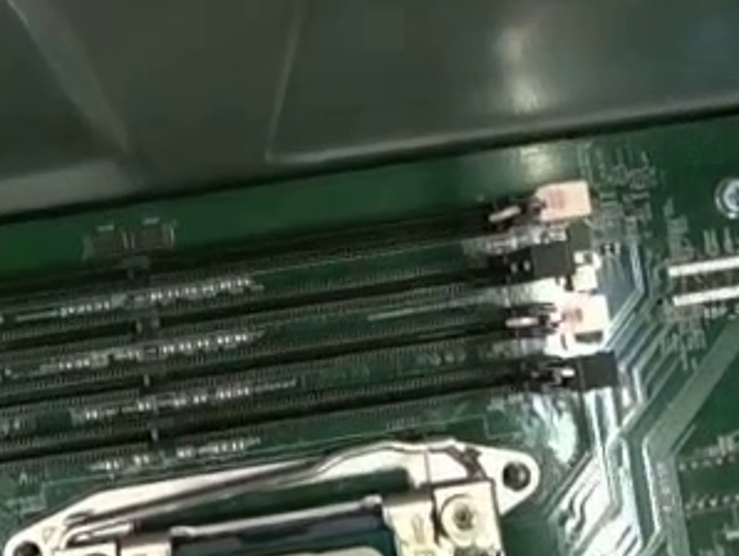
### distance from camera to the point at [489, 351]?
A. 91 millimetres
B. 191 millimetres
B. 191 millimetres

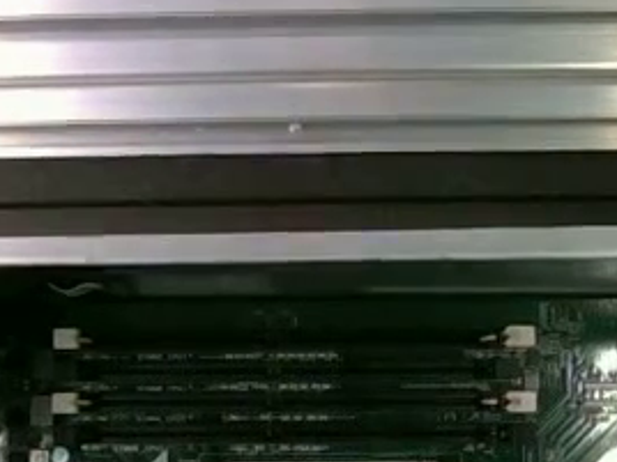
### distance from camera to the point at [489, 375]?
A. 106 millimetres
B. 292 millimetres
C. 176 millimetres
B. 292 millimetres

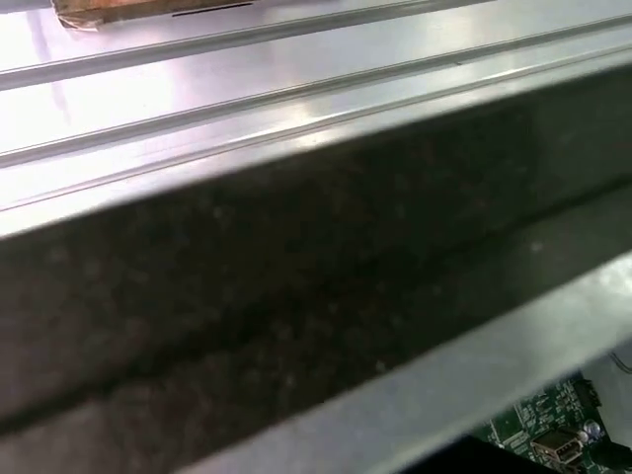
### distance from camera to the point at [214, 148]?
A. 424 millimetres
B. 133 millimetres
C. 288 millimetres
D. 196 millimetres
D. 196 millimetres

